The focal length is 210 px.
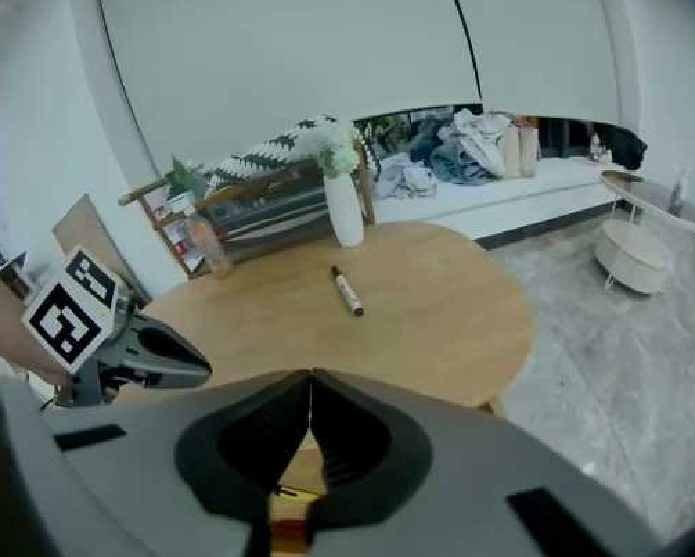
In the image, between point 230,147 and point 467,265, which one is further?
point 230,147

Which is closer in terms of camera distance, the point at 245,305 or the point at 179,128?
the point at 245,305

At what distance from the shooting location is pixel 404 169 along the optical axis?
895mm

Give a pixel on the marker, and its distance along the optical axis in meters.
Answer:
(348,290), 0.376 meters

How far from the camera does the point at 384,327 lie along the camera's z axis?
31.5 centimetres

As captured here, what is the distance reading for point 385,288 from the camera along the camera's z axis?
0.380m

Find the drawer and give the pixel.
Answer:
[291,513]

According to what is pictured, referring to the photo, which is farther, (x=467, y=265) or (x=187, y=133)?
(x=187, y=133)

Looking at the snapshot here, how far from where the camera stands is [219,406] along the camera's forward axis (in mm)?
56

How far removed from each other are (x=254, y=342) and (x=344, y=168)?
0.348 metres

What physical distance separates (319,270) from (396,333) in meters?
0.236

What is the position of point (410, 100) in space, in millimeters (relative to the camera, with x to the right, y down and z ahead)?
(322, -810, 784)

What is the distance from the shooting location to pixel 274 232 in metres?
0.830

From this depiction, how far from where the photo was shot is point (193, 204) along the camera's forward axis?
466 mm

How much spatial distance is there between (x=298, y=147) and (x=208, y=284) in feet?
1.501

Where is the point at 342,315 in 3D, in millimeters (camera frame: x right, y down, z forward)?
(-8, 62, 350)

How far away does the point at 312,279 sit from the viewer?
0.450 m

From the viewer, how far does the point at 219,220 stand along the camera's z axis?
1.192 meters

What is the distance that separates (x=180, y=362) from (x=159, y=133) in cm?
123.2
